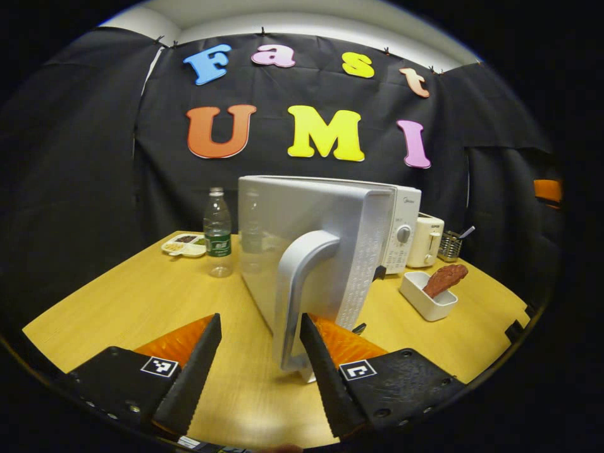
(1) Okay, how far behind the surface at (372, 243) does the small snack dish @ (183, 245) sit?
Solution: 406 millimetres
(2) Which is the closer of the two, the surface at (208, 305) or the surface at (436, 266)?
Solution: the surface at (208, 305)
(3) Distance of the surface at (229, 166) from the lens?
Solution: 757 millimetres
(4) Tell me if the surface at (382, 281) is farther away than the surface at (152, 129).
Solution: no
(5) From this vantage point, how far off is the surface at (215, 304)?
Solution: 309 millimetres
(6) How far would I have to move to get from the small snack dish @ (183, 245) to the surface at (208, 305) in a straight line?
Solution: 316 millimetres
